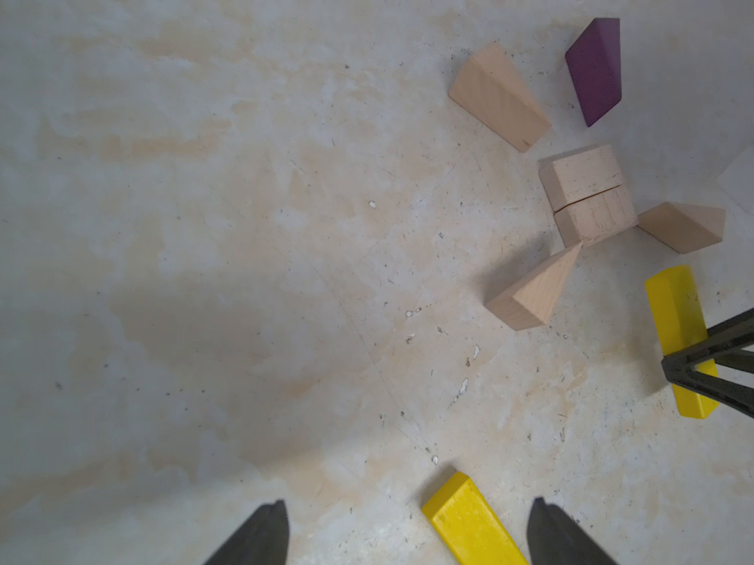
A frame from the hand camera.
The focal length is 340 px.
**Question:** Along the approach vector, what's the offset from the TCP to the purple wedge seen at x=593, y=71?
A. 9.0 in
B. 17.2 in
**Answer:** A

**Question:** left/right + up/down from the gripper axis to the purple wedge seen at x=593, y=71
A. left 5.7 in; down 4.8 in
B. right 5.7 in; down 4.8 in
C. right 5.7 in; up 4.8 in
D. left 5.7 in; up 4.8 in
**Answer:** C

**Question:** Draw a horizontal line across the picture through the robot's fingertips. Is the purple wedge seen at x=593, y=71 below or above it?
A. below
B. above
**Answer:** B

